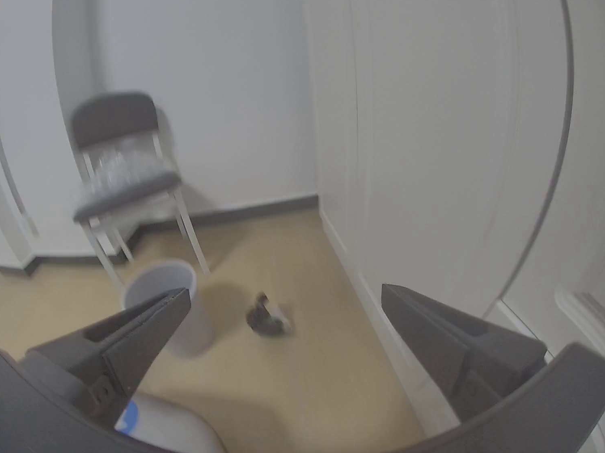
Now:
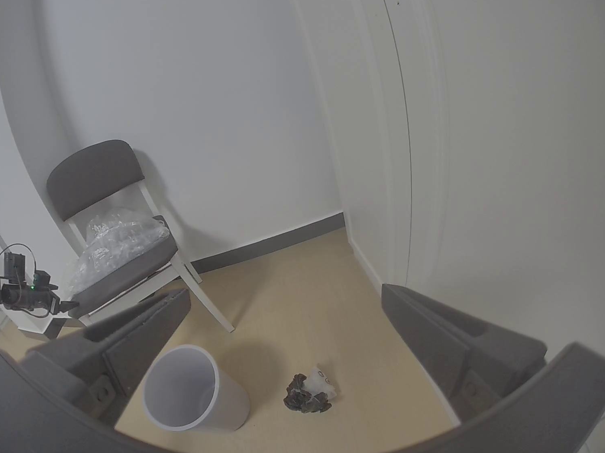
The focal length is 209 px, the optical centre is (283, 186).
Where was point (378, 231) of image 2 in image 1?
[342, 189]
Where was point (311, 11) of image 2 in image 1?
[318, 23]
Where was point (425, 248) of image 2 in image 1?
[368, 183]
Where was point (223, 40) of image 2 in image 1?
[248, 33]
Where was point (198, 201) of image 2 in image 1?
[199, 160]
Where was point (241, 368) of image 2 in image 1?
[210, 303]
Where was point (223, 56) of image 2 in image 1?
[245, 45]
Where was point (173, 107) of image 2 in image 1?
[196, 77]
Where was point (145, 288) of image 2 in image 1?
[146, 208]
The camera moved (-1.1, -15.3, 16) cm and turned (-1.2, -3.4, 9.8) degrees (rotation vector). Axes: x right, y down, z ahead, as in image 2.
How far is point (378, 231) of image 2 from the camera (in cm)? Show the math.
Same point in image 1: (342, 189)
Lens distortion: too large to triangulate
Estimated depth ≈ 48.4 cm
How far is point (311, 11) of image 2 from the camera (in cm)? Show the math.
Same point in image 1: (318, 23)
Lens distortion: too large to triangulate
Estimated depth ≈ 38.3 cm
